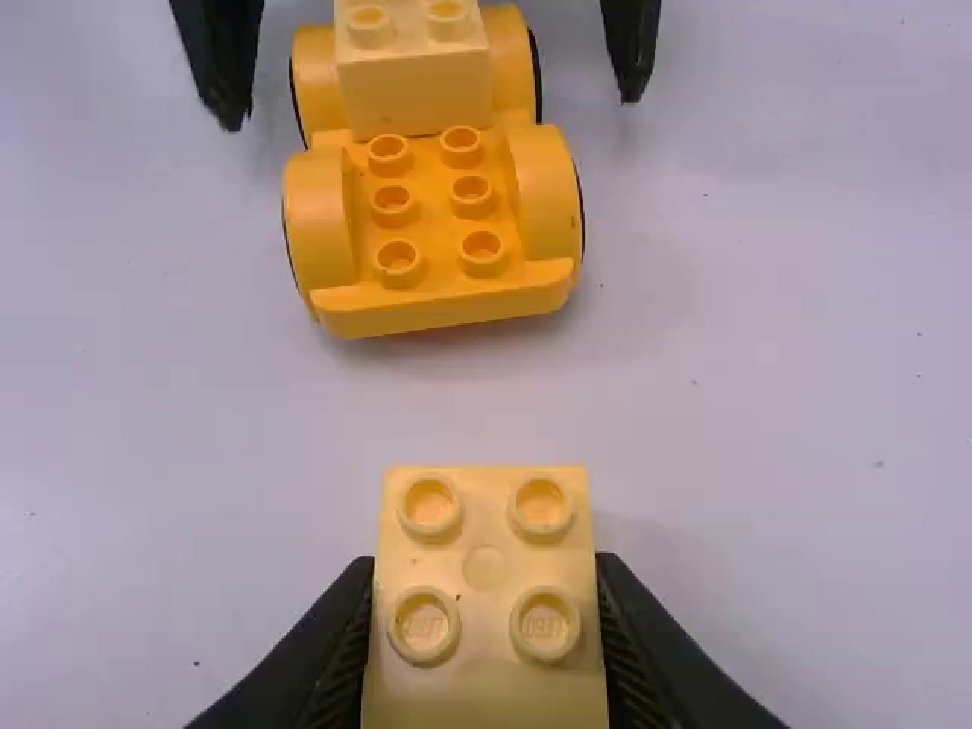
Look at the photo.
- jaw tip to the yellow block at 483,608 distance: 0.013 m.
